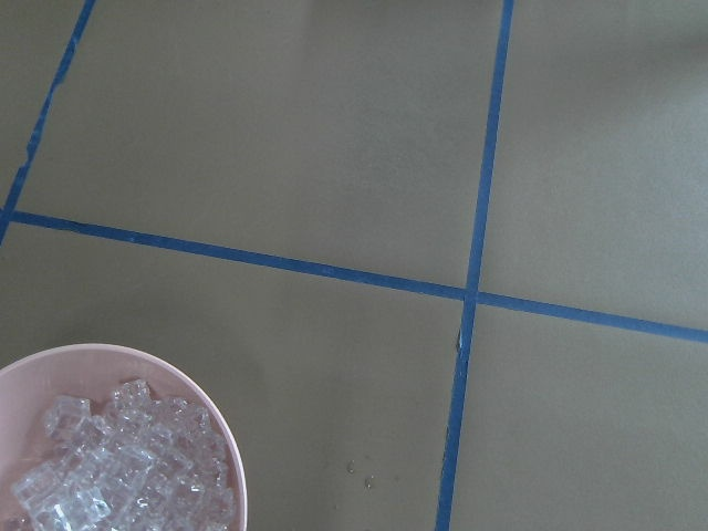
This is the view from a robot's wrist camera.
Measured from the camera, pixel (478,322) is 17 inches away.
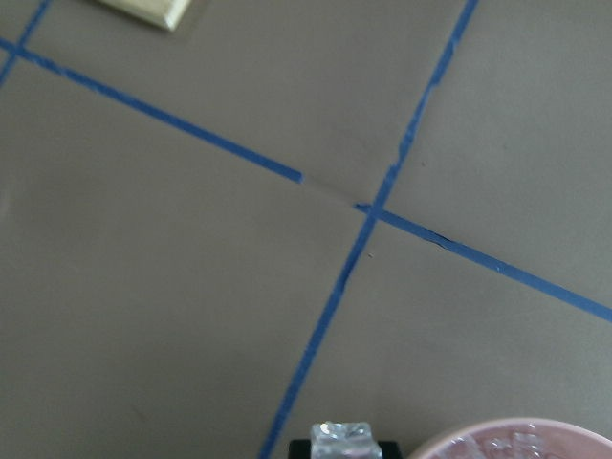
Measured from the camera, pixel (295,107) is 16 inches away.
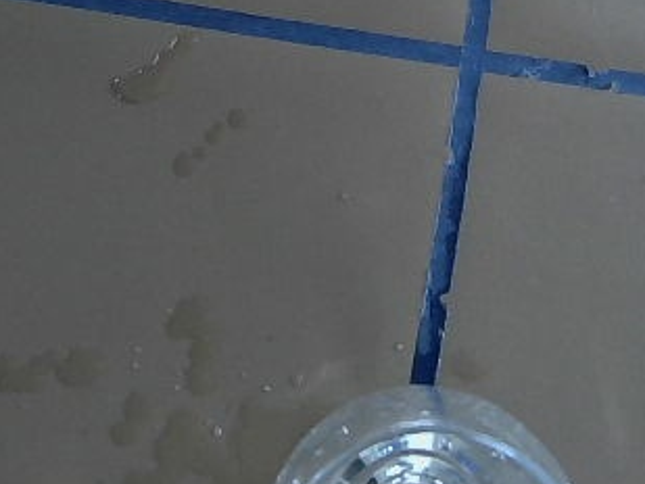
Measured from the camera, pixel (264,23) is 16 inches away.
